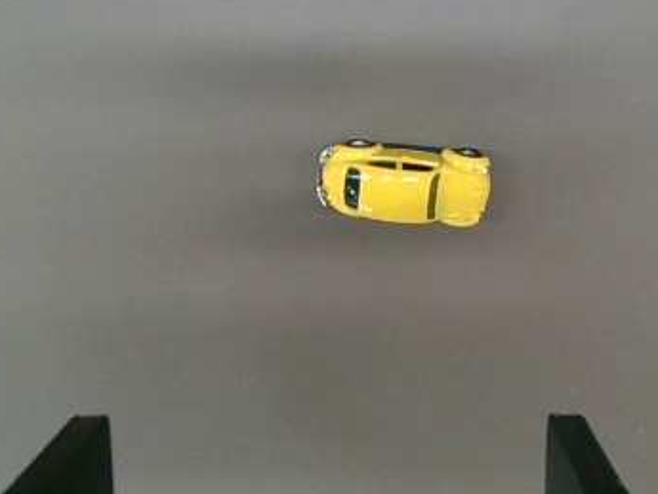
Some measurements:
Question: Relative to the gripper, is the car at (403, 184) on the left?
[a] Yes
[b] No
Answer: b

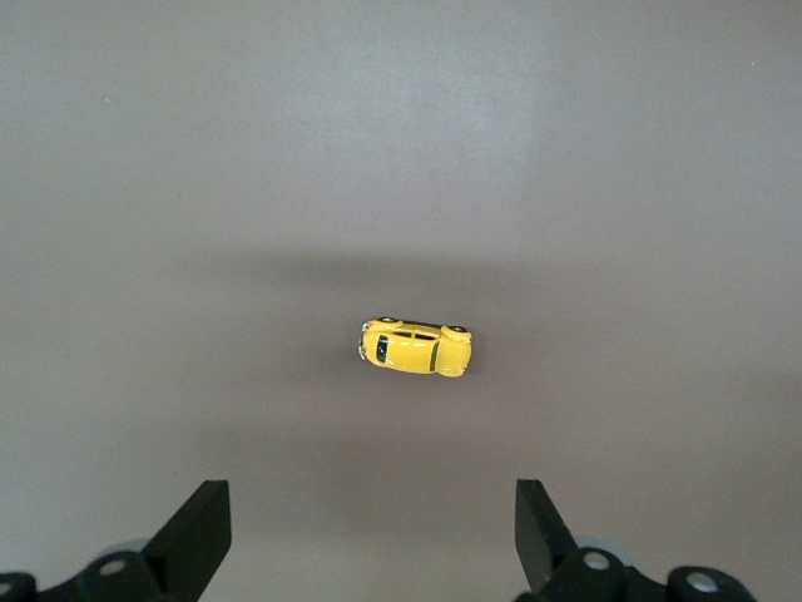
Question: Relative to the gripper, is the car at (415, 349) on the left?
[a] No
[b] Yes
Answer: a

